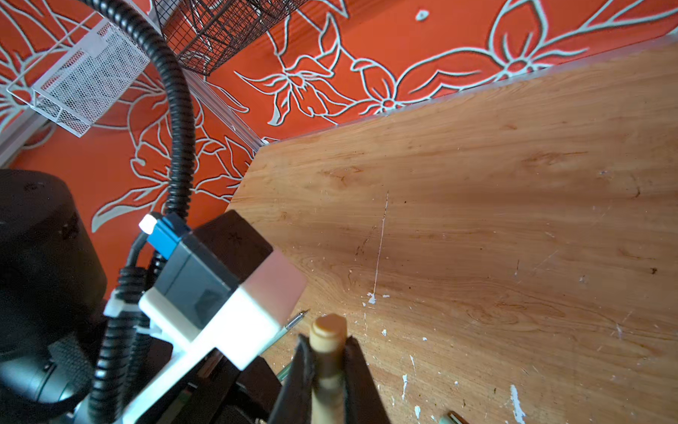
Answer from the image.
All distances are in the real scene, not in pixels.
| d(the spot at 471,67, the spot at 474,214) | 270 millimeters |
| depth reading for the spot at 55,331 | 112 millimeters |
| depth reading for the spot at 479,170 | 368 millimeters |
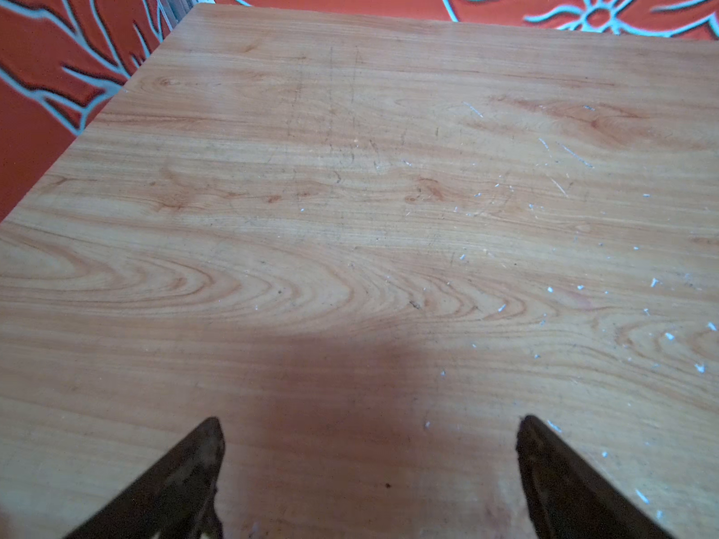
| d(the spot at 626,289, the spot at 193,201) | 289 millimeters |
| depth reading for the spot at 626,289 | 177 millimeters |
| depth reading for the spot at 240,454 | 146 millimeters |
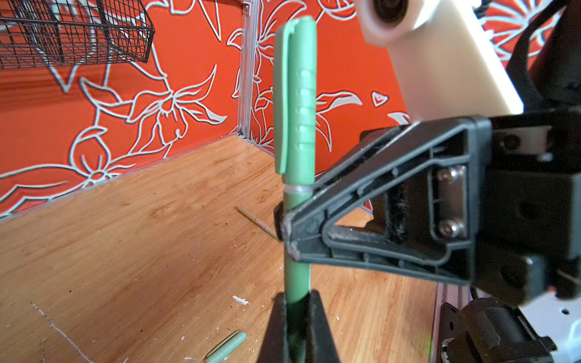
| d(the spot at 347,253, the spot at 131,66) | 605 millimeters |
| depth reading for the spot at 543,341 | 252 millimeters |
| depth reading for the spot at 179,149 | 675 millimeters |
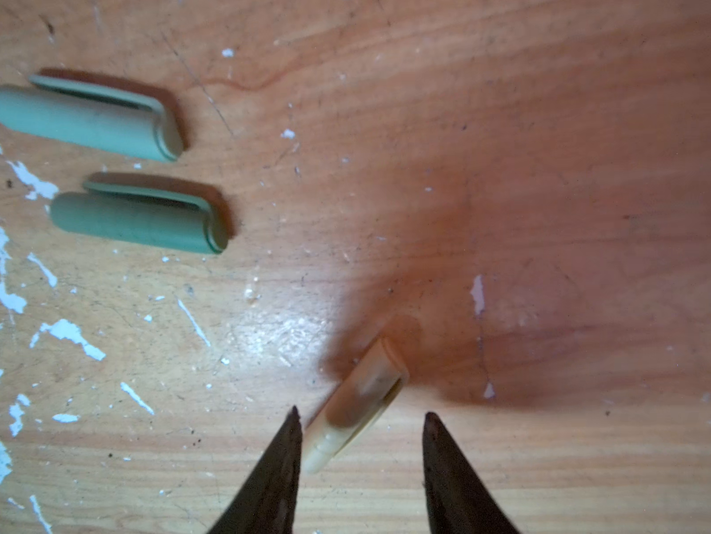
| d(the spot at 675,80, the spot at 235,123) | 117 millimeters |
| depth reading for the spot at 660,387 | 91 millimeters |
| depth reading for the spot at 235,123 | 92 millimeters |
